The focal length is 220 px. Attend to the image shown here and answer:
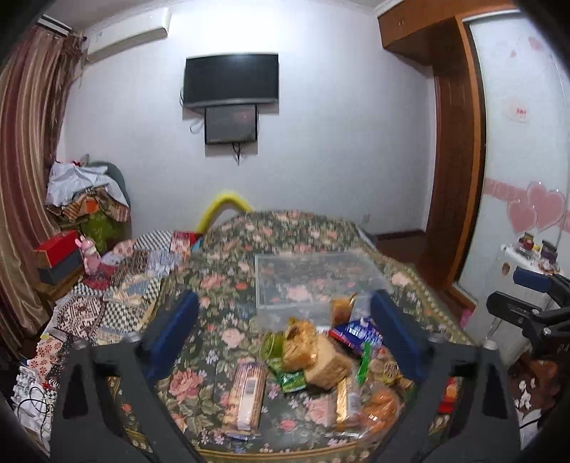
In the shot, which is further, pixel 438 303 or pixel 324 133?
pixel 324 133

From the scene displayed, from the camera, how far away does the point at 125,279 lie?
0.74m

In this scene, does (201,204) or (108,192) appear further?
(201,204)

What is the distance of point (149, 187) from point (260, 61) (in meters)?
1.32

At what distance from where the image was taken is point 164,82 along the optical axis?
1232mm

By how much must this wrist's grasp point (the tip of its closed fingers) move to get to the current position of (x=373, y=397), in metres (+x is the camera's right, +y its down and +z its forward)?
(0.110, 0.175, 0.068)

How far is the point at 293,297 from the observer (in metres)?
0.45

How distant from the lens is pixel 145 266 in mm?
921

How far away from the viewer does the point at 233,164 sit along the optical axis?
63.17 inches

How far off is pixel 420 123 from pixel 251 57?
69.02 inches

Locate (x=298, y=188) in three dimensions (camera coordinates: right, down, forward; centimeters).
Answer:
(10.1, -34.5, 178.3)

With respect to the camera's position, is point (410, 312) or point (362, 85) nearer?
point (410, 312)

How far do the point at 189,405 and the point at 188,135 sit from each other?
1.69 meters

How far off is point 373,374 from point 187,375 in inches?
10.92

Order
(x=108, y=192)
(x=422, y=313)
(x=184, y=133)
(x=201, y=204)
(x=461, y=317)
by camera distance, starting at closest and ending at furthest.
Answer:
(x=422, y=313) < (x=461, y=317) < (x=108, y=192) < (x=184, y=133) < (x=201, y=204)

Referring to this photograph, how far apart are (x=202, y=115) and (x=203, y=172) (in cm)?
45.9

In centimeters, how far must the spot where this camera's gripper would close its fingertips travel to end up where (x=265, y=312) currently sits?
22.9

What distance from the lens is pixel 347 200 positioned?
75.47 inches

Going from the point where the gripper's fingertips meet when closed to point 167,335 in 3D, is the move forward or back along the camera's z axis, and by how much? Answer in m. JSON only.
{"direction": "back", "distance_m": 0.059}

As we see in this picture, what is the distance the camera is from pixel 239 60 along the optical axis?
1252 millimetres

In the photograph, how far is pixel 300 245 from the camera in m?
0.80

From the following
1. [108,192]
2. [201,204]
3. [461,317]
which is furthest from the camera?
[201,204]

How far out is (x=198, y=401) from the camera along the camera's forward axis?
21.9 centimetres

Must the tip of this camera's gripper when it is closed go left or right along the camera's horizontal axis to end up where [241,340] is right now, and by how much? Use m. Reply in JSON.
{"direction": "left", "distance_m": 0.077}

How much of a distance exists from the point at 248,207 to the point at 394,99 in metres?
1.73

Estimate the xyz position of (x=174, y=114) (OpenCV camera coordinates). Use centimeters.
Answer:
(-86.1, -89.3, 135.8)

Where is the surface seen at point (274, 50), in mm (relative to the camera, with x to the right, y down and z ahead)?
(-90, -1437, 1315)
